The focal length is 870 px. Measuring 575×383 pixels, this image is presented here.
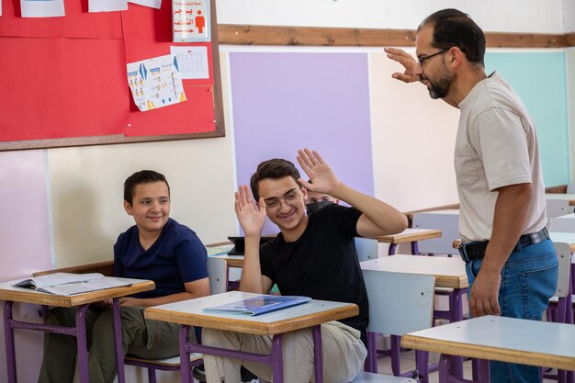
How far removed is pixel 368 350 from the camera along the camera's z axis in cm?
336

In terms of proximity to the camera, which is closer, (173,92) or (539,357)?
(539,357)

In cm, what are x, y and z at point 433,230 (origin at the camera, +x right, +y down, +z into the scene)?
(82, 22, 491)

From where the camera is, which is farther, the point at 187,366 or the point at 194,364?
the point at 194,364

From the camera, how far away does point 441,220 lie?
16.8 feet

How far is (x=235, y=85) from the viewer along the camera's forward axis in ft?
15.6

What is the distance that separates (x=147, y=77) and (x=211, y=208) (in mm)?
788

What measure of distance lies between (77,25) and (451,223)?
2.38 m

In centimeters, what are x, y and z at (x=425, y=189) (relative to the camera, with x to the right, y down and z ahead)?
(92, -1, 582)

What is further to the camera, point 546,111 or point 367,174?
point 546,111

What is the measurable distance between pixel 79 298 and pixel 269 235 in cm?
167

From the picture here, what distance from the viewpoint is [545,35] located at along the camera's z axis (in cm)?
667

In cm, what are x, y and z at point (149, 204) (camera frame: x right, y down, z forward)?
(-62, 6, 393)

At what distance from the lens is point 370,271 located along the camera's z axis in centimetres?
312

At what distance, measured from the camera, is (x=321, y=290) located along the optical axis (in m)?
3.04

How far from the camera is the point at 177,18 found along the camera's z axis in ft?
14.4

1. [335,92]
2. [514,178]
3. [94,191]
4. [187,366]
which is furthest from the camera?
[335,92]

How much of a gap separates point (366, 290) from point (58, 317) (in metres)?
1.45

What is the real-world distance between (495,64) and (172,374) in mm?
3327

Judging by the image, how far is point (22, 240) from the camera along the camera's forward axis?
389cm

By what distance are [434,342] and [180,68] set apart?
8.91 feet

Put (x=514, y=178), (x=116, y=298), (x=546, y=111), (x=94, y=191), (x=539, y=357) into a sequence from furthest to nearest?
(x=546, y=111), (x=94, y=191), (x=116, y=298), (x=514, y=178), (x=539, y=357)

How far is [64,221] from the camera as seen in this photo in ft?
13.2
